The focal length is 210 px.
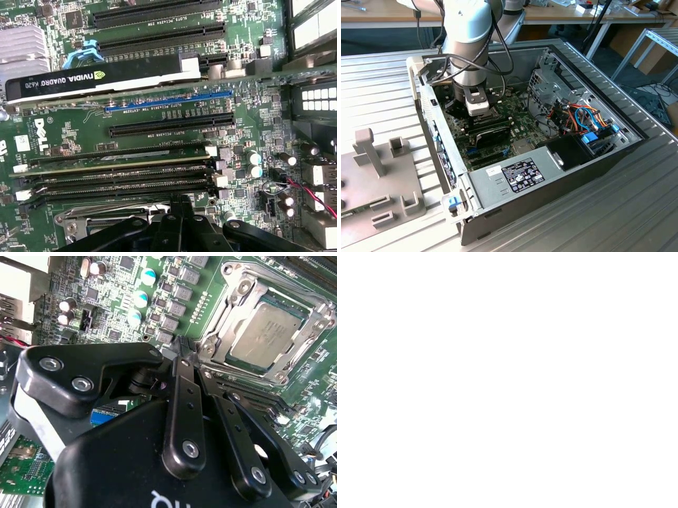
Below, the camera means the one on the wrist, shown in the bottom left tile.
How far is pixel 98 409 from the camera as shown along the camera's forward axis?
0.605ft

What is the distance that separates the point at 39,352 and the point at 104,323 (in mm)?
73

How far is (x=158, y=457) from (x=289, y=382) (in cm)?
17.0

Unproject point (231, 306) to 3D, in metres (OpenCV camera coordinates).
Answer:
(0.043, -0.050, 0.140)

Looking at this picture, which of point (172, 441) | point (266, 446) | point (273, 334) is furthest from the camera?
point (273, 334)

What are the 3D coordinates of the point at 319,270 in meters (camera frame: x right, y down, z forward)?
(0.100, -0.073, 0.135)

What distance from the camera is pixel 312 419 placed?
0.225 metres

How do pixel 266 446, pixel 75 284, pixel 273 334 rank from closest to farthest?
pixel 266 446
pixel 75 284
pixel 273 334

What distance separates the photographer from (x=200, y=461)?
67 millimetres

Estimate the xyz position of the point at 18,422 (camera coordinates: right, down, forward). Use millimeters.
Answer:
(-58, 16, 81)

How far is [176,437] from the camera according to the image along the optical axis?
0.069 m

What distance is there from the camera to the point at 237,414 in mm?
101

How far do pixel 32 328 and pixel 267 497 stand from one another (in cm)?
14.8

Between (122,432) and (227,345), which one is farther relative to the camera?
(227,345)

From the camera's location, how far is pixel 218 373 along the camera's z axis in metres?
0.174

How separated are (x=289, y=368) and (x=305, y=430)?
0.105 m

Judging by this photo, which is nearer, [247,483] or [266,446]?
[247,483]

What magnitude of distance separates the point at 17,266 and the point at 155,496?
0.114 m

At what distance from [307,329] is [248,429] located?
0.315 feet

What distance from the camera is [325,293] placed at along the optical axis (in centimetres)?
14.5

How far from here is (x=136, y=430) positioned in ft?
0.238

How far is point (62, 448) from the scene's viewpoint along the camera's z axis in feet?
0.210
